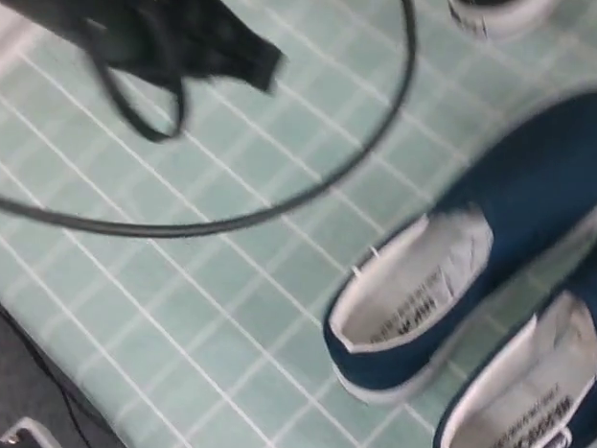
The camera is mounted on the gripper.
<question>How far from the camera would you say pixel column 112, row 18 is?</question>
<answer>around 36.3 centimetres</answer>
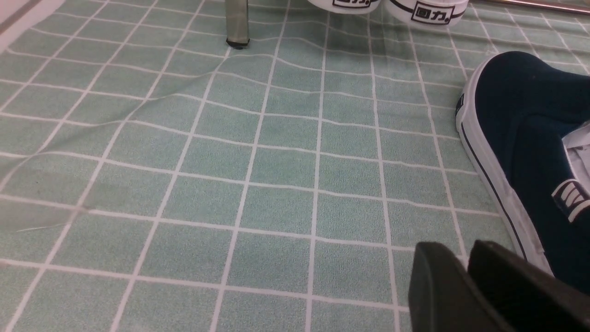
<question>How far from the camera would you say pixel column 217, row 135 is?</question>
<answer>around 34.4 centimetres</answer>
